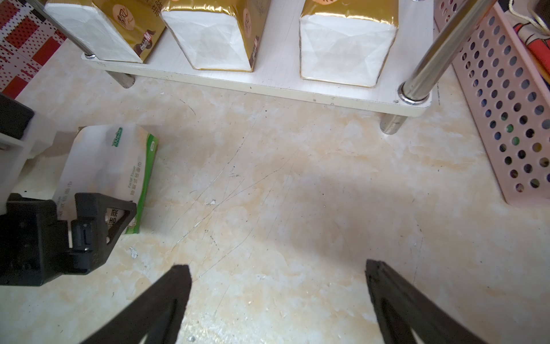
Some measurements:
- the pink basket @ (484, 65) gripper-relative location: right 258 millimetres, up 90 millimetres and forward 209 millimetres
